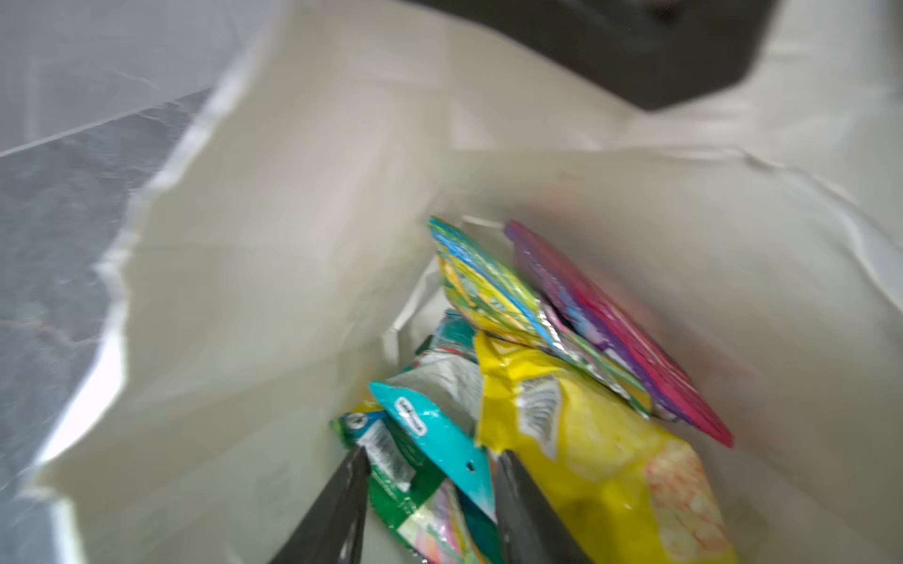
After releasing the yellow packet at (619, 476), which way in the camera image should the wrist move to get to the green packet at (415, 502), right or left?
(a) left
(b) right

(a)

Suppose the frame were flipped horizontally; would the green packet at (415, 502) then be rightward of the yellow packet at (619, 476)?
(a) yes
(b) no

(a)

